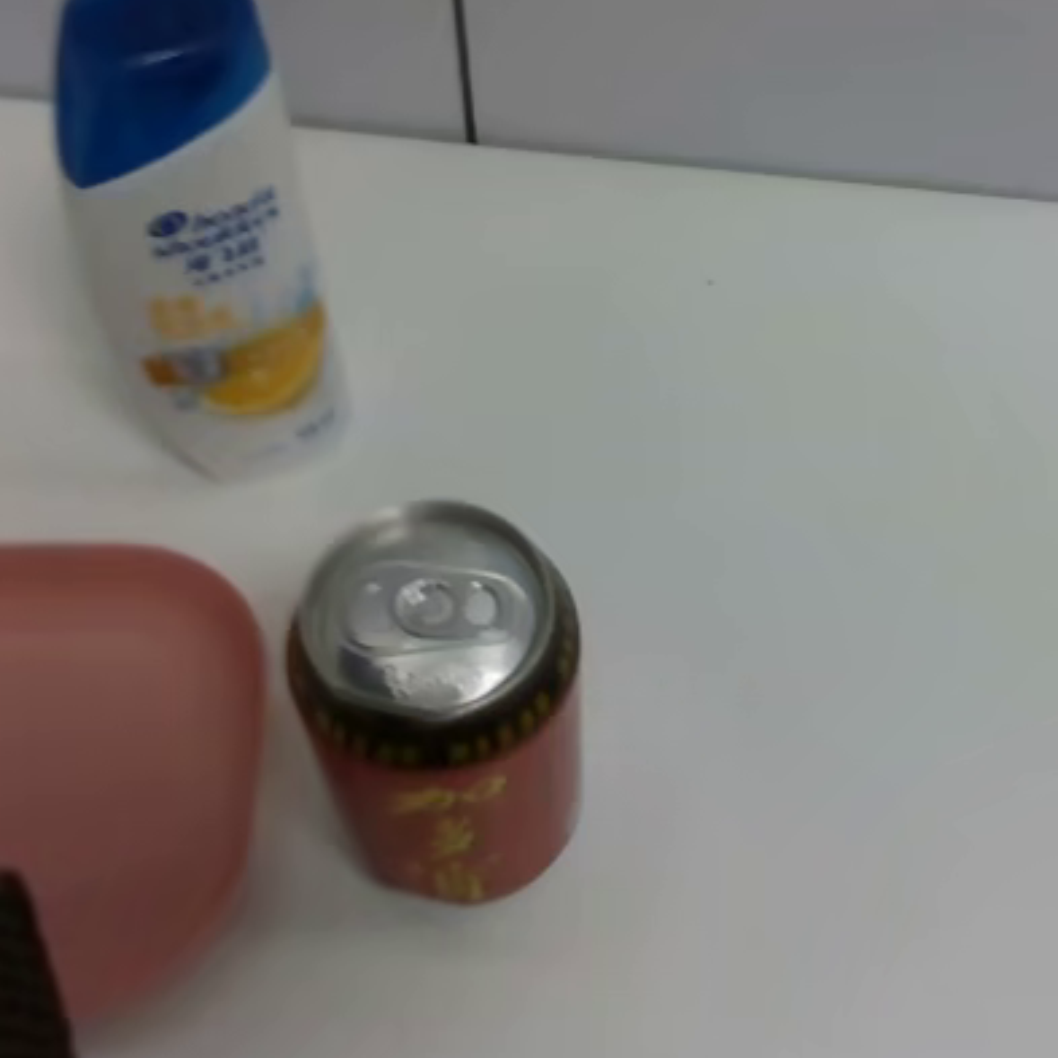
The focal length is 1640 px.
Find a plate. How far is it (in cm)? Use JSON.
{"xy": [65, 730], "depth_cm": 44.4}
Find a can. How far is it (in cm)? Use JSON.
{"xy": [434, 703], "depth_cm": 33.3}
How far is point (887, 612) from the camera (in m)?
0.50
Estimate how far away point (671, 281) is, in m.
0.56
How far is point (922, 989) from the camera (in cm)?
42.2
